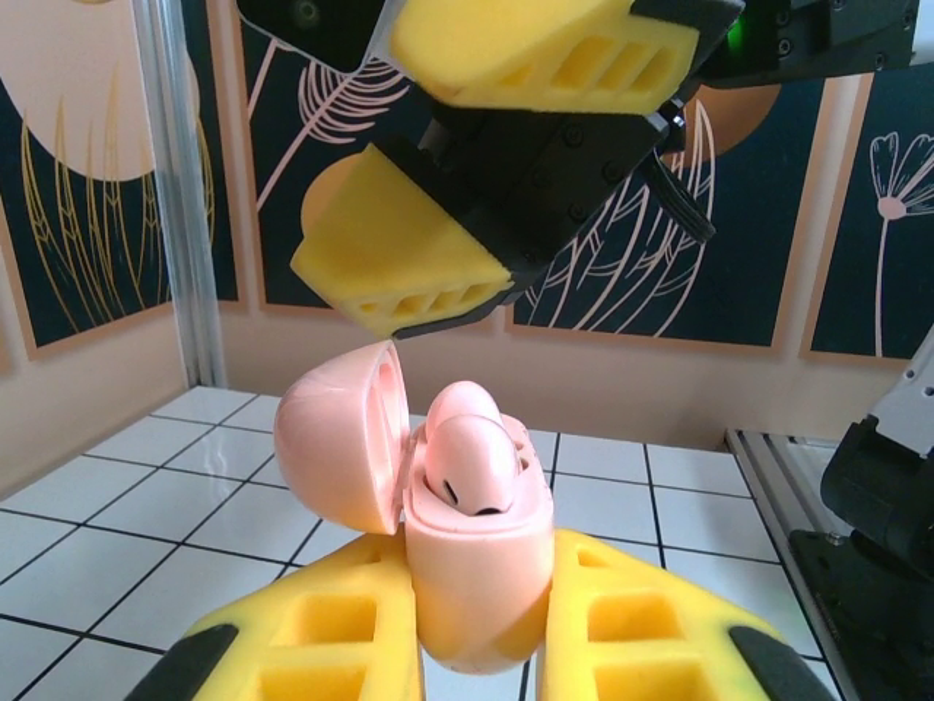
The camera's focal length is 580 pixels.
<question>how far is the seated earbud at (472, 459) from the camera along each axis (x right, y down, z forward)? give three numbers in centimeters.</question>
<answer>0.1, 1.3, 7.4</answer>
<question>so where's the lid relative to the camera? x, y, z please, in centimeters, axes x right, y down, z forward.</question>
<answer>-1.5, 0.8, 7.3</answer>
